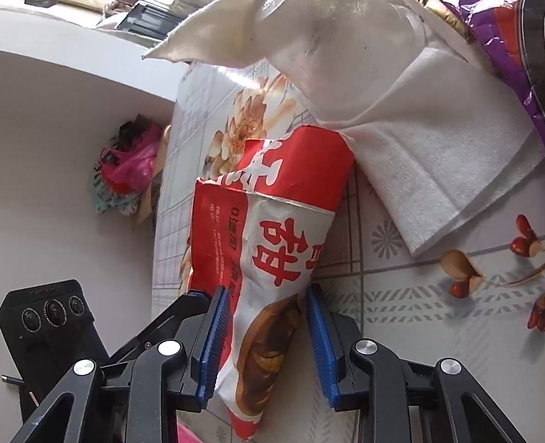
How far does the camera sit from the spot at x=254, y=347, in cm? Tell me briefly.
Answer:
Looks like 12.5 centimetres.
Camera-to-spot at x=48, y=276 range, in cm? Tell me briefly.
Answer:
Estimated at 103.2 centimetres.
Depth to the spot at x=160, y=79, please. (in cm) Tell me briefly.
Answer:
111.4 centimetres.
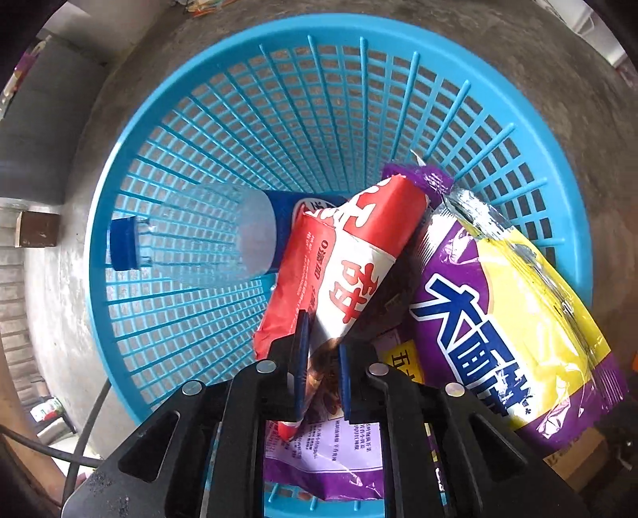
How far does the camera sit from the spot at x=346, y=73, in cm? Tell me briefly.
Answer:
Looks like 9.6 centimetres.
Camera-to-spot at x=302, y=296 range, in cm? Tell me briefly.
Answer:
Estimated at 12.0 centimetres.
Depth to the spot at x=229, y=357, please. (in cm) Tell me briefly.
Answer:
17.9 centimetres.
